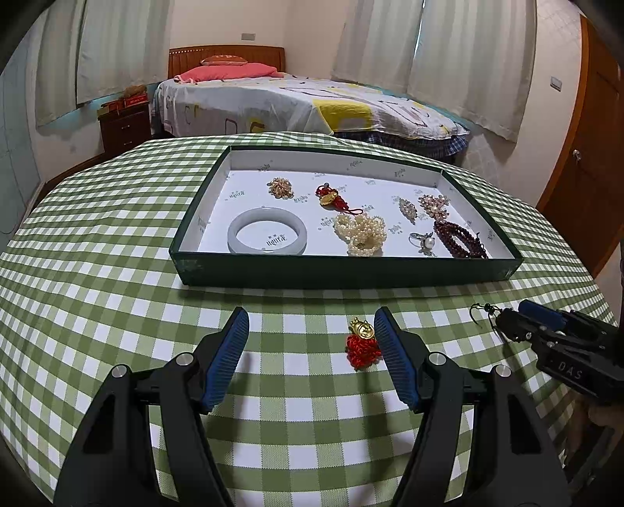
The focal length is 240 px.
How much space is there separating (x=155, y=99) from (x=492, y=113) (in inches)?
104.95

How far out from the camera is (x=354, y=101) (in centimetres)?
58.7

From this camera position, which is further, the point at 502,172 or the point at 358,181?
the point at 502,172

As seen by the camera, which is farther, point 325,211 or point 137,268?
point 325,211

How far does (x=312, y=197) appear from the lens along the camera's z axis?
0.271 metres

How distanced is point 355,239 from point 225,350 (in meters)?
0.151

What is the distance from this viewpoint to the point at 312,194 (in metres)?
0.275

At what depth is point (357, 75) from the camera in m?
1.643

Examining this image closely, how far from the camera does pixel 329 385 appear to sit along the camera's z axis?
4.90 inches

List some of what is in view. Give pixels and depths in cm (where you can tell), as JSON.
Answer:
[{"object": "nightstand", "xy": [125, 125], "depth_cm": 127.9}, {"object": "wooden door", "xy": [584, 156]}, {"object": "red-and-gold charm", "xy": [362, 343], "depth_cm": 13.8}, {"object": "pale bangle", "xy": [267, 236]}, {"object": "bed", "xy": [304, 105], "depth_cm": 51.0}, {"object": "green checked cloth", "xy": [97, 273]}]

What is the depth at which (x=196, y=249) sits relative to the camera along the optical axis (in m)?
0.186

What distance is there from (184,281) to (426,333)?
0.182 m

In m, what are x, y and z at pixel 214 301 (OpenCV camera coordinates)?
(-0.069, 0.035, 0.157)

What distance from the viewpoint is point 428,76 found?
124.6 cm

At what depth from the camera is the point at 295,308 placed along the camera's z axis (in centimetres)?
16.2

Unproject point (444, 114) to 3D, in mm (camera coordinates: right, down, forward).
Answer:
(936, -976, 1312)

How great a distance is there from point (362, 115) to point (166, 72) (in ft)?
6.760

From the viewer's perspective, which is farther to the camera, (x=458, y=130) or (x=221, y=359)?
(x=458, y=130)
